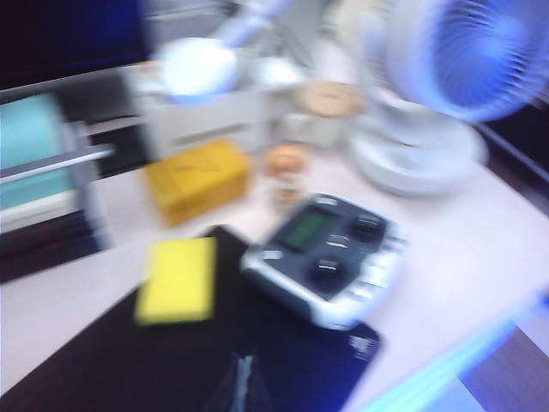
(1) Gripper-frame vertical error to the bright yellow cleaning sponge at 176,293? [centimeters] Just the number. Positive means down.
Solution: 21.7
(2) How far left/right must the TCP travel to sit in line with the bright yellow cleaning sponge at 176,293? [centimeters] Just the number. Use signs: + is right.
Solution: -11.2
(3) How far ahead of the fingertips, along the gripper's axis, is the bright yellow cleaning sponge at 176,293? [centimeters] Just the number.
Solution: 26.9
